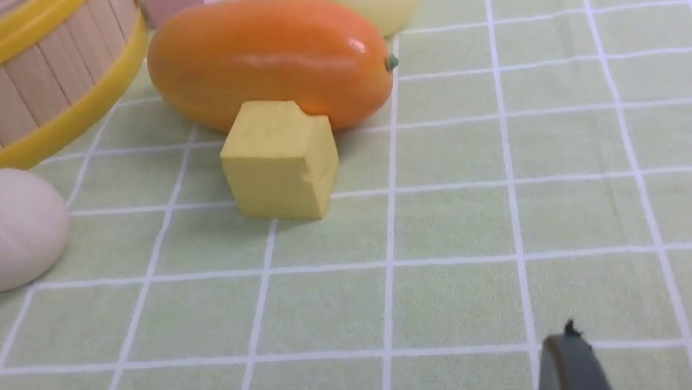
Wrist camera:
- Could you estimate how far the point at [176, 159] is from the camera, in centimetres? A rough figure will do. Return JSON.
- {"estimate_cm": 35}
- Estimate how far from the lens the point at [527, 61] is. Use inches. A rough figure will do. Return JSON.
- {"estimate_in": 14}
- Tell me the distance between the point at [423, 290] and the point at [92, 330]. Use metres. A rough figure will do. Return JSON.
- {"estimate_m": 0.12}
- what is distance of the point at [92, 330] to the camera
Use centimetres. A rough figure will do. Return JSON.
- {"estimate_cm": 29}
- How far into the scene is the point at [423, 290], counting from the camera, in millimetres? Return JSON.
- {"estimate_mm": 275}
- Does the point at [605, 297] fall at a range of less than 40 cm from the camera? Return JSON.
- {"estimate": true}
